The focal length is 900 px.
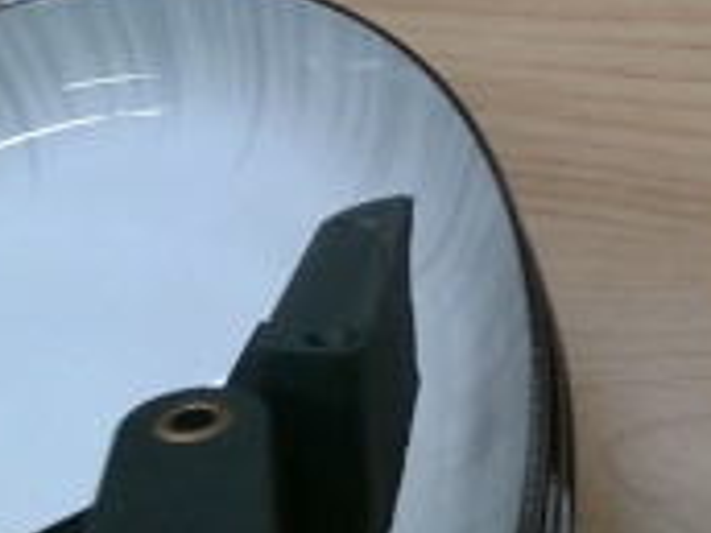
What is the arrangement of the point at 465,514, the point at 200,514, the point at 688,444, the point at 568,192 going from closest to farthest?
1. the point at 200,514
2. the point at 465,514
3. the point at 688,444
4. the point at 568,192

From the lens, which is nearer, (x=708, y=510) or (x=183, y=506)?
(x=183, y=506)

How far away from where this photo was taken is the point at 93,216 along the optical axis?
0.186 metres

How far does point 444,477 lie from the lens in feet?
0.398

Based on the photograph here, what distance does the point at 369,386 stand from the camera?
0.076 m

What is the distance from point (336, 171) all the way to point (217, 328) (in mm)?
35

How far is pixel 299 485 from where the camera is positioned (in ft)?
0.251

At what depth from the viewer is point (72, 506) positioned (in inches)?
6.27

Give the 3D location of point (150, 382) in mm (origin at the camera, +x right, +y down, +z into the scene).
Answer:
(-35, 20, 167)

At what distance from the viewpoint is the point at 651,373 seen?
0.146 meters

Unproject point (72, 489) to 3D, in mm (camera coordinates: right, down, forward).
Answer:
(-46, 37, 162)

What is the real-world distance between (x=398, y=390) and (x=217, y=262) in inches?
3.58

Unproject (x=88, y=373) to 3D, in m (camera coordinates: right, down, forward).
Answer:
(-0.047, 0.019, 0.173)

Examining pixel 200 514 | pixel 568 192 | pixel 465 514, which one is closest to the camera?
pixel 200 514

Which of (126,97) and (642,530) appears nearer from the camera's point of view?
(642,530)

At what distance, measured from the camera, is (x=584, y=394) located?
0.148 m

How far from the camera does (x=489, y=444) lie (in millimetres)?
117

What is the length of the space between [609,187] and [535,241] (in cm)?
1.8

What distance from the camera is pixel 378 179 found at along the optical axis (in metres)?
0.150

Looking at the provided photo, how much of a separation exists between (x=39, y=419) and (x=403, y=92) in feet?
0.288

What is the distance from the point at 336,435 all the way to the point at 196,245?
107 millimetres

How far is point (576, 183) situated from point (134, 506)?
0.128 meters
